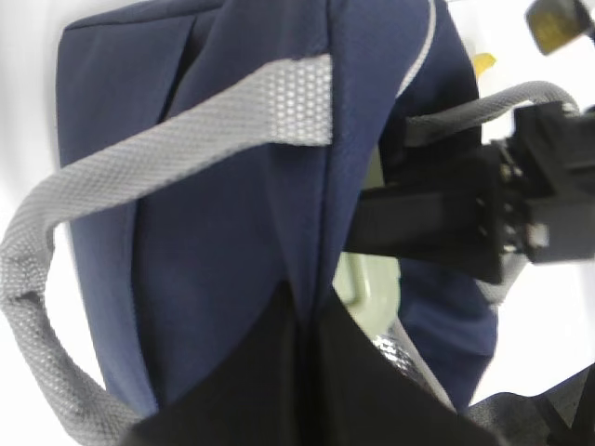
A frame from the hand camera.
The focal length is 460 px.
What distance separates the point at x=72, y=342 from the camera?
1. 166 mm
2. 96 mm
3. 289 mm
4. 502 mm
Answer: 3. 289 mm
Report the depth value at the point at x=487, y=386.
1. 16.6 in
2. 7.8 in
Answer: 1. 16.6 in
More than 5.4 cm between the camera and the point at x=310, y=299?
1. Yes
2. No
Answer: 1. Yes
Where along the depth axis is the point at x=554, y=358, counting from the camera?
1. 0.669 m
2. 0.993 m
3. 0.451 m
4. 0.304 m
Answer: 3. 0.451 m
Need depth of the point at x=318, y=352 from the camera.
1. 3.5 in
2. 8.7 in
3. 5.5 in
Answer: 1. 3.5 in
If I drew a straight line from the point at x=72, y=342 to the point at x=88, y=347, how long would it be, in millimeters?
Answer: 10 mm
